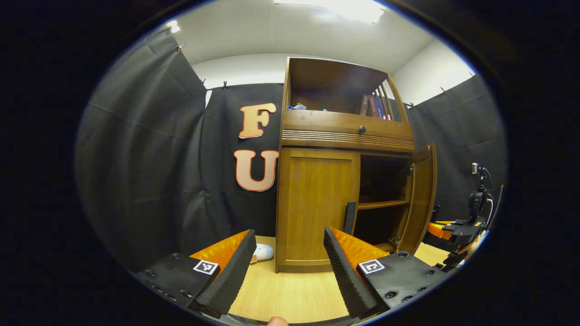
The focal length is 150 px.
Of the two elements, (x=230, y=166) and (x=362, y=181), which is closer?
(x=362, y=181)

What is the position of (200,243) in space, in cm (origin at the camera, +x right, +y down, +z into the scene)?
(-64.1, 64.3, 75.3)

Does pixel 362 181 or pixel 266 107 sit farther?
pixel 266 107

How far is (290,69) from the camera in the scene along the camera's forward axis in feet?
2.14

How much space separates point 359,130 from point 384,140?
0.12 meters

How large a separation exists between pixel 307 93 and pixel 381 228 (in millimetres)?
1105

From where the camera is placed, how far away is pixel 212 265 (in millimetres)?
63

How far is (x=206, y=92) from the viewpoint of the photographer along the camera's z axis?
1.00 m

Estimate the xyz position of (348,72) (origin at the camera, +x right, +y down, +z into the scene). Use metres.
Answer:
(0.343, -0.610, 0.622)

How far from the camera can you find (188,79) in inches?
28.19

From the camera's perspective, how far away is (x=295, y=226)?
462 millimetres

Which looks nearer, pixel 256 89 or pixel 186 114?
pixel 186 114

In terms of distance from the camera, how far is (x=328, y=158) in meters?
0.47

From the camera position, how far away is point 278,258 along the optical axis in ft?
1.50

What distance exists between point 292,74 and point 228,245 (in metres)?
0.93

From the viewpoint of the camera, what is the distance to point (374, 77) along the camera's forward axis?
0.60m

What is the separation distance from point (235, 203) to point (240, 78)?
51.85 inches

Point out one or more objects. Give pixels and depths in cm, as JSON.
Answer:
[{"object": "shelf", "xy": [379, 204], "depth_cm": 47.1}, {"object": "cabinet", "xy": [344, 131], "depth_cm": 47.6}]
